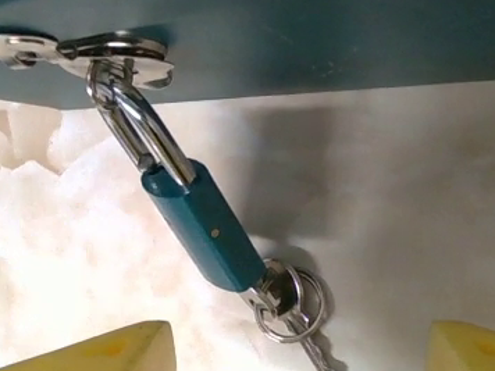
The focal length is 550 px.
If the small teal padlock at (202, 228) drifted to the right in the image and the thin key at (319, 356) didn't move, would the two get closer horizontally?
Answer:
yes
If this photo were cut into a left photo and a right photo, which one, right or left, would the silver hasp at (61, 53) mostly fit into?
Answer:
left
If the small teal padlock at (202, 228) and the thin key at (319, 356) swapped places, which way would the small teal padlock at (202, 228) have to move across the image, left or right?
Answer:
right
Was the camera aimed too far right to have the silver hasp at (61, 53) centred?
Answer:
yes
